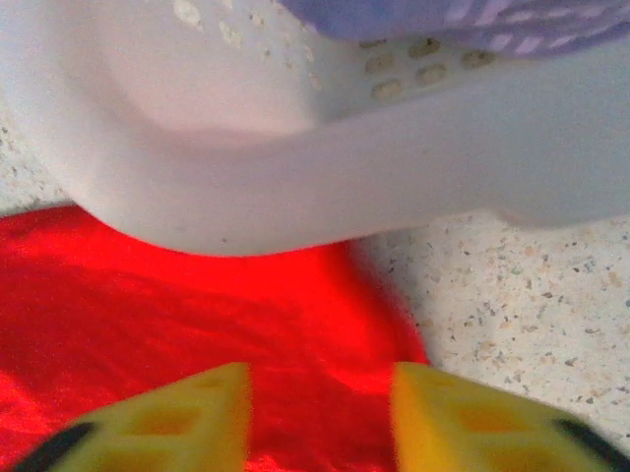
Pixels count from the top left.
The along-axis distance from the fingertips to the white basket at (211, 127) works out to 8.0 centimetres.
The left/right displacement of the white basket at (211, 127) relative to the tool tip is 4.1 centimetres left.
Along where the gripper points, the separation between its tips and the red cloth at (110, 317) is 7.3 centimetres.
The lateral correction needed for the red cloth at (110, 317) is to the left.
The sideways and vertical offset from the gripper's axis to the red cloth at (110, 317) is 9.6 centimetres left and 3.7 centimetres down.
